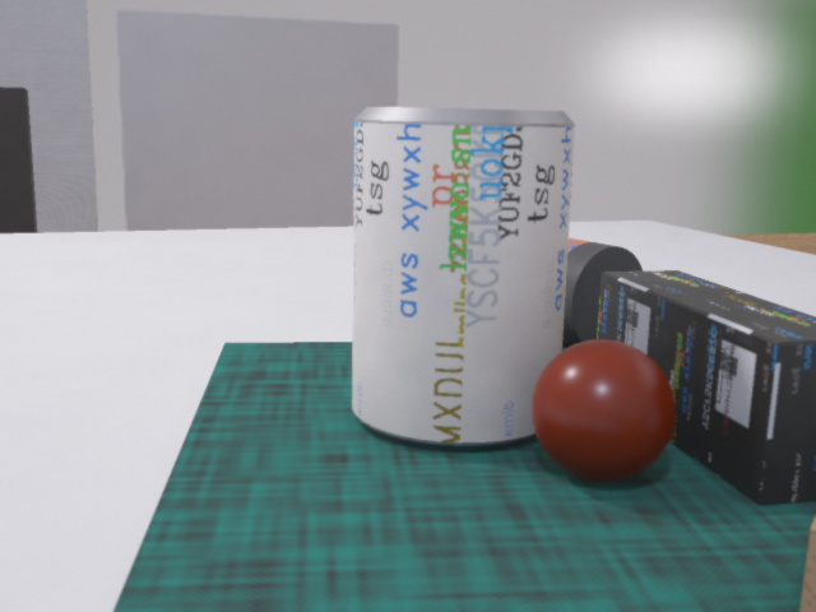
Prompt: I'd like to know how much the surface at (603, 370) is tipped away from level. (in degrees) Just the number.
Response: 39

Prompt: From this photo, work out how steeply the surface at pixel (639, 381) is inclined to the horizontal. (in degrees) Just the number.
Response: 50

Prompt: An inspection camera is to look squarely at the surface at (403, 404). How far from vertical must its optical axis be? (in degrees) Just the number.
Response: 90

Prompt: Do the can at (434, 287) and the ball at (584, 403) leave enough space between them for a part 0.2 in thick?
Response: yes

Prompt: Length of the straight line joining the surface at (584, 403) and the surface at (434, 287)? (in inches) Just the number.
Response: 2.3

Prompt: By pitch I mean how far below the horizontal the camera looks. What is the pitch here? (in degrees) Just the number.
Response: 12

